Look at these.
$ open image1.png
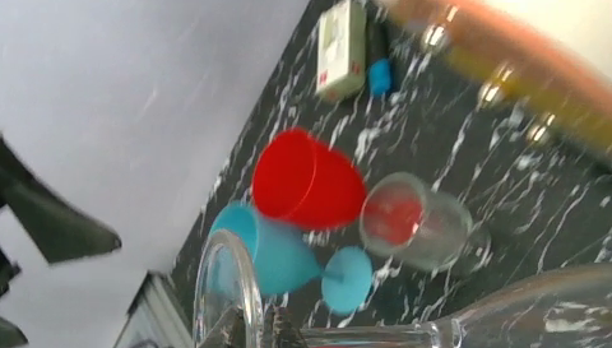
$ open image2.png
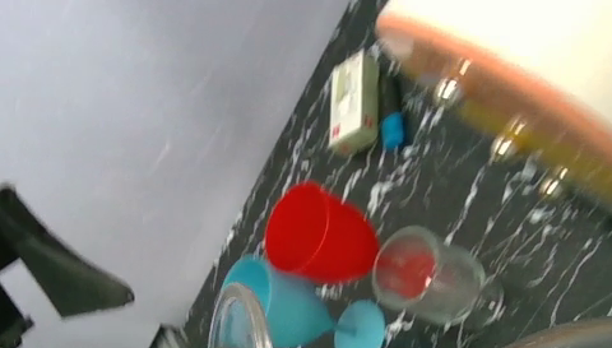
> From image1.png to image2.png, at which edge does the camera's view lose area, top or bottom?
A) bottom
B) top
A
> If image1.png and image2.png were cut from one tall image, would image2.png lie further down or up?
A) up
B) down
A
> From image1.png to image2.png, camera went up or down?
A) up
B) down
A
